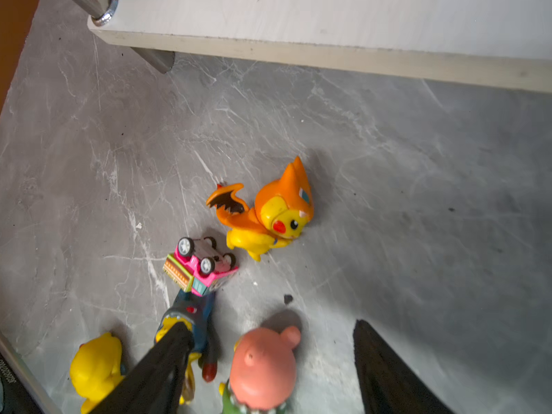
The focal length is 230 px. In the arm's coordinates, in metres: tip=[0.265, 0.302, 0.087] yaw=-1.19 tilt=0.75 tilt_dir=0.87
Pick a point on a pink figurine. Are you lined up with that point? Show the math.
Pink figurine: pixel (258, 388)
Where the gripper would land if it went straight down: (310, 296)
Error right in the image ≈ -0.023 m
Error up in the image ≈ -0.040 m
Image right, in the arm's axes = (cos(yaw), sin(yaw)) = (cos(-1.19), sin(-1.19)) = (0.372, -0.928)
Image up, in the arm's axes = (-sin(yaw), cos(yaw)) = (0.928, 0.372)
Move = error right × image right + error up × image up = -0.023 × (0.372, -0.928) + (-0.040) × (0.928, 0.372) = (-0.046, 0.006) m
Goal = tip + move = (0.265, 0.302) + (-0.046, 0.006) = (0.219, 0.308) m
Distance to move = √((-0.046)² + 0.006²) = 0.046 m
Lined up (within 0.02 m)? 0.046 ≥ 0.02, so no
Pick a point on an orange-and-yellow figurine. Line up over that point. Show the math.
Orange-and-yellow figurine: pixel (265, 226)
Where the gripper would land if it went straight down: (310, 296)
Error right in the image ≈ -0.019 m
Error up in the image ≈ 0.044 m
Image right, in the arm's axes = (cos(yaw), sin(yaw)) = (cos(-1.19), sin(-1.19)) = (0.372, -0.928)
Image up, in the arm's axes = (-sin(yaw), cos(yaw)) = (0.928, 0.372)
Move = error right × image right + error up × image up = -0.019 × (0.372, -0.928) + 0.044 × (0.928, 0.372) = (0.034, 0.034) m
Goal = tip + move = (0.265, 0.302) + (0.034, 0.034) = (0.299, 0.336) m
Distance to move = √(0.034² + 0.034²) = 0.048 m
Lined up before moving (within 0.02 m)? 0.048 ≥ 0.02, so no
